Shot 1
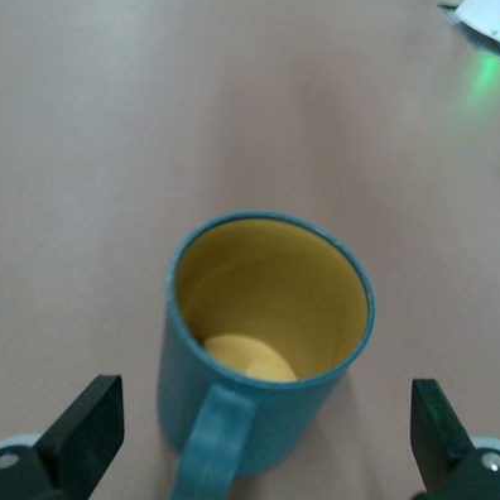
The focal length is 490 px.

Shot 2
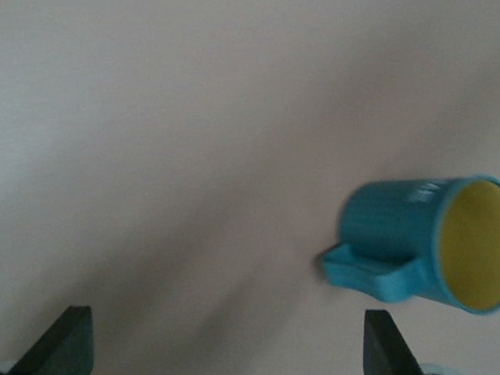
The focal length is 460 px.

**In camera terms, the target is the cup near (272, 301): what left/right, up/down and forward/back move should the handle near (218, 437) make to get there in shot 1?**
12 millimetres to the right, then 26 millimetres up, then 92 millimetres forward

